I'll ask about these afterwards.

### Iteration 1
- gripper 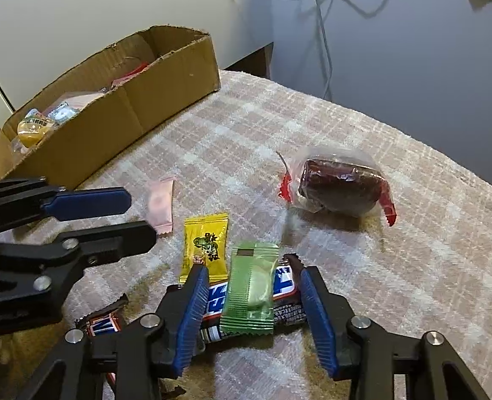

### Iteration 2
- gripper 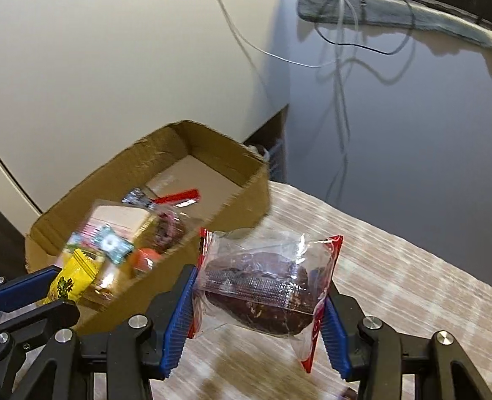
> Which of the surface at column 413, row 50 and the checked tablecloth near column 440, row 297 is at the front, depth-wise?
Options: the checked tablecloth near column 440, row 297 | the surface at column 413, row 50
the checked tablecloth near column 440, row 297
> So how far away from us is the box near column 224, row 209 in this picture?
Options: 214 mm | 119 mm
214 mm
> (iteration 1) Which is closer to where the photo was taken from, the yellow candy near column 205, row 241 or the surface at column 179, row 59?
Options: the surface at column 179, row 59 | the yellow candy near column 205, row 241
the yellow candy near column 205, row 241
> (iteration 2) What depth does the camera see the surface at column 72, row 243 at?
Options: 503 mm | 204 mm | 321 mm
204 mm
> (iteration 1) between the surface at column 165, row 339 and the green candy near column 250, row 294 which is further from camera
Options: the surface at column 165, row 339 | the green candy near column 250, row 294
the green candy near column 250, row 294
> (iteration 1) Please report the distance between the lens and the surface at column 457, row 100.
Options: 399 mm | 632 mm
399 mm
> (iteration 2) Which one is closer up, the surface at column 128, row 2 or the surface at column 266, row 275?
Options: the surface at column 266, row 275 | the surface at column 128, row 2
the surface at column 266, row 275
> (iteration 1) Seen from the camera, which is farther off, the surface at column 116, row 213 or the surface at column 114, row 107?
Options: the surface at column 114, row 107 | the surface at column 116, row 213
the surface at column 114, row 107
